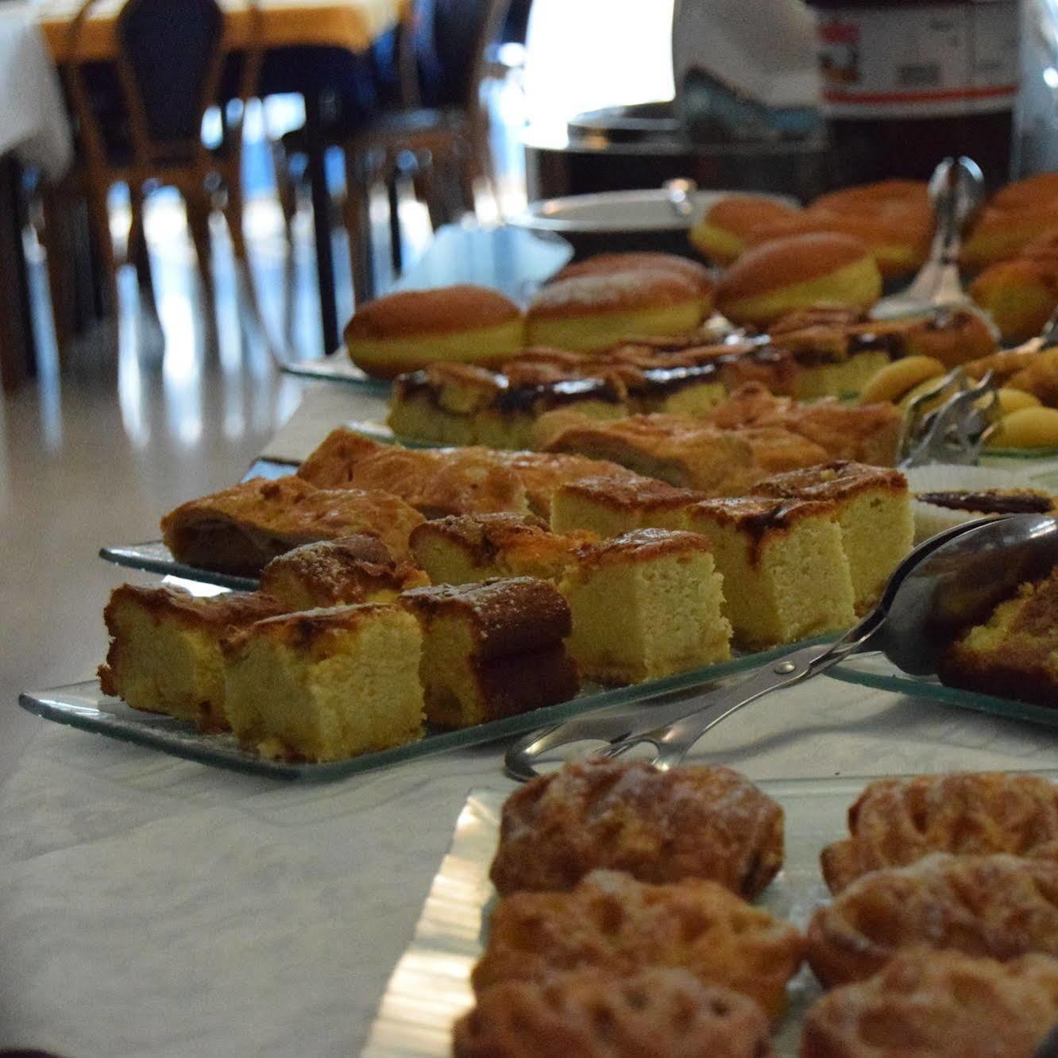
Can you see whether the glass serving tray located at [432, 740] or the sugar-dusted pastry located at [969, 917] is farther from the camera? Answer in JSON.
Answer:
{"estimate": "glass serving tray"}
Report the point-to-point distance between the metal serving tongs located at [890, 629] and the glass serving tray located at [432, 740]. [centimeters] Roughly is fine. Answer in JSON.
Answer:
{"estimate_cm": 15}
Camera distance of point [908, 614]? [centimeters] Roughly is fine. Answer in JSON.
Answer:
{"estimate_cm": 90}
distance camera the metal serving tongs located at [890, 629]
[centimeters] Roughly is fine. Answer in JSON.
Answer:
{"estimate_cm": 90}
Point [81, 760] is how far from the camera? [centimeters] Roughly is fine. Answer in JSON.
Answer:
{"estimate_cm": 89}
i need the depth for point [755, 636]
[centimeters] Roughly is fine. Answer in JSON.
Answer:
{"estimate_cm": 97}
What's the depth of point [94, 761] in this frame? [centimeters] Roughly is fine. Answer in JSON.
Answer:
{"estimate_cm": 89}
